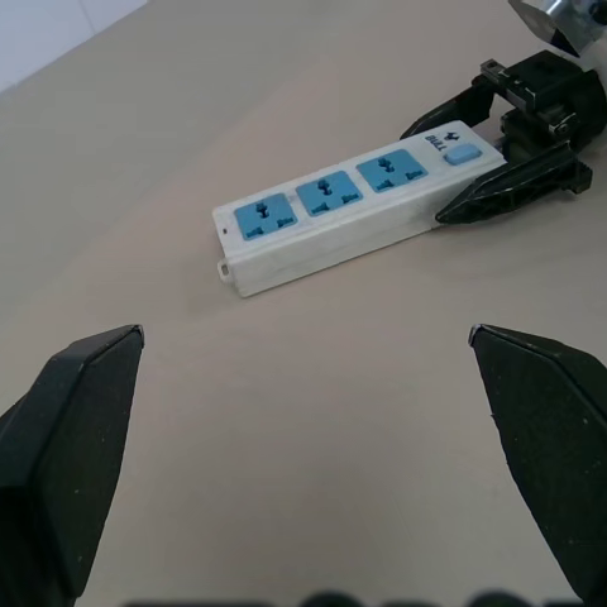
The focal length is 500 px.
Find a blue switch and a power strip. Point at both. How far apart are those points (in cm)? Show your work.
Blue switch: at (467, 152), depth: about 28.5 cm
Power strip: at (377, 199), depth: about 28.1 cm
Difference across the image: about 6.0 cm
Depth difference = 28.5 - 28.1 = 0.4 cm
Distance = sqrt(difference across the image^2 + depth difference^2) = sqrt(6.0^2 + 0.4^2) = 6.0 cm
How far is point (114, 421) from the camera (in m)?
0.08
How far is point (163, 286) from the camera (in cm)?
32.6
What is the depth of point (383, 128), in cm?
37.2
